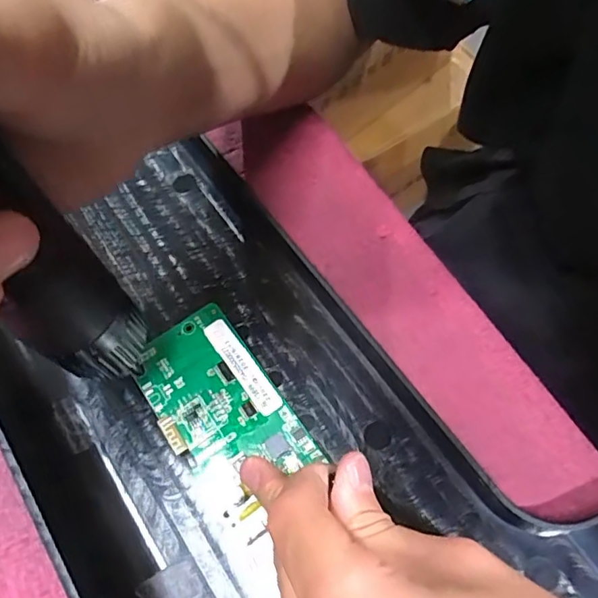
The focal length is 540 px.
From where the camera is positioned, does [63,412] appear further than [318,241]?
No

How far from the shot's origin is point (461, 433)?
0.229 metres

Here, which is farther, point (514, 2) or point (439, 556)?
point (514, 2)

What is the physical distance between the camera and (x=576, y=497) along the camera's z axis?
0.214m

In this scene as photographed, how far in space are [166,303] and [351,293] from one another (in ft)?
0.289

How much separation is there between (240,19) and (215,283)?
11.5 cm

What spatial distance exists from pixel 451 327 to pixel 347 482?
99mm

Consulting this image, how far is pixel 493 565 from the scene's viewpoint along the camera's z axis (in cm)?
14.6

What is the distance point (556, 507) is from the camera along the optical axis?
0.701 feet

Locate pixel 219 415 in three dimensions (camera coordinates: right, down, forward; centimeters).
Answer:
(-3.4, 4.9, 22.7)

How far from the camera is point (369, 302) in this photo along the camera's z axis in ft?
0.834

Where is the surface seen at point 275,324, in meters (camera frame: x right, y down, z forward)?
(-0.011, 0.012, 0.248)

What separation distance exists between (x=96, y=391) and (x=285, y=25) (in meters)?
0.182

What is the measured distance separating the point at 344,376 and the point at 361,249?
6.7 centimetres

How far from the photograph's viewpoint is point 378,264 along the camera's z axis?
26.2 cm

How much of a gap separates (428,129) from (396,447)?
2.805 feet

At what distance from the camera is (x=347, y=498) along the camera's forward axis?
6.92 inches

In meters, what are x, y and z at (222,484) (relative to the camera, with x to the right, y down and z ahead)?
(-0.031, 0.075, 0.216)

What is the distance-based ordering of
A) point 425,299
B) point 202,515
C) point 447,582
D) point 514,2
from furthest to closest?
1. point 514,2
2. point 425,299
3. point 202,515
4. point 447,582

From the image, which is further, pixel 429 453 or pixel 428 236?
pixel 428 236

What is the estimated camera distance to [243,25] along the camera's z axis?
0.212 metres

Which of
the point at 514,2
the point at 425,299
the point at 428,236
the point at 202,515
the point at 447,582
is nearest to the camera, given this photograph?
the point at 447,582

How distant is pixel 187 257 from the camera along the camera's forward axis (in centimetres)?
26.7
